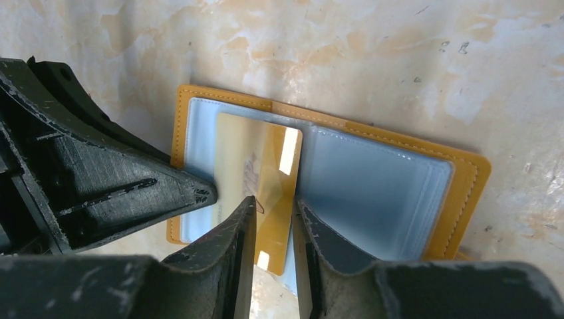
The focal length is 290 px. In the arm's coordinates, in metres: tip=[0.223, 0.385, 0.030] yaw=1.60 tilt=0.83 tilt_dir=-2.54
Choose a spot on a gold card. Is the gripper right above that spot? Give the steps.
Gold card: pixel (257, 144)
Where the gripper would land: (279, 198)
Offset right in the picture: about -0.013 m
Offset up in the picture: about 0.028 m
Picture right, in the arm's axes = (cos(yaw), sin(yaw)) = (cos(1.60), sin(1.60)) = (-0.029, 1.000)
Picture up, in the arm's axes = (-sin(yaw), cos(yaw)) = (-1.000, -0.029)
Move = offset right * picture right + offset up * picture up = -0.013 * (-0.029, 1.000) + 0.028 * (-1.000, -0.029) = (-0.028, -0.014) m
New position = tip + move = (0.223, 0.385) + (-0.028, -0.014) = (0.195, 0.371) m
Distance to move = sqrt((-0.028)^2 + (-0.014)^2) = 0.031 m
Lined up (within 0.02 m)? 0.031 >= 0.02, so no
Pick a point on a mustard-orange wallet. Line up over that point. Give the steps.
Mustard-orange wallet: pixel (471, 164)
Where the gripper would land: (279, 198)
Offset right in the picture: about 0.084 m
Offset up in the picture: about 0.027 m
Picture right, in the arm's axes = (cos(yaw), sin(yaw)) = (cos(1.60), sin(1.60)) = (-0.029, 1.000)
Picture up, in the arm's axes = (-sin(yaw), cos(yaw)) = (-1.000, -0.029)
Move = offset right * picture right + offset up * picture up = 0.084 * (-0.029, 1.000) + 0.027 * (-1.000, -0.029) = (-0.029, 0.083) m
New position = tip + move = (0.223, 0.385) + (-0.029, 0.083) = (0.194, 0.468) m
Distance to move = sqrt((-0.029)^2 + 0.083^2) = 0.088 m
Lined up before the move (within 0.02 m)? 0.088 >= 0.02, so no
